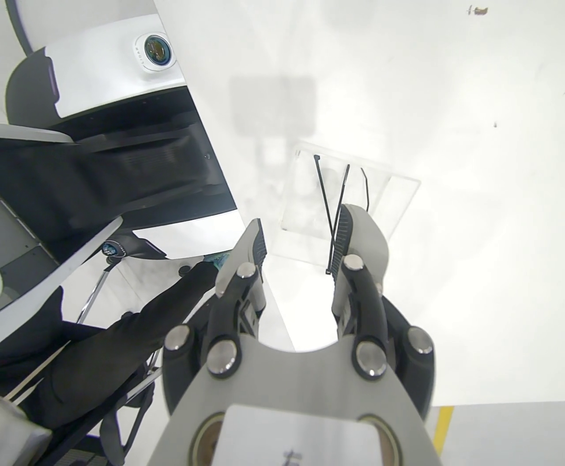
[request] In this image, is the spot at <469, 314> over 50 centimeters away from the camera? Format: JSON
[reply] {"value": false}
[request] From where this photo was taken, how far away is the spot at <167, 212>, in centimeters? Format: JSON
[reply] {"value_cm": 57.3}
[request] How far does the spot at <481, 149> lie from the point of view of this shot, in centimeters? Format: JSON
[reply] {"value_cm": 16.4}
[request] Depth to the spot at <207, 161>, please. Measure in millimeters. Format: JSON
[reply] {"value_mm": 580}
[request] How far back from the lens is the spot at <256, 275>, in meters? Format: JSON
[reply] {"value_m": 0.084}
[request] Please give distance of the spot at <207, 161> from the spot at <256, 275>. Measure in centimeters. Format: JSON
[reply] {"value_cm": 58.9}
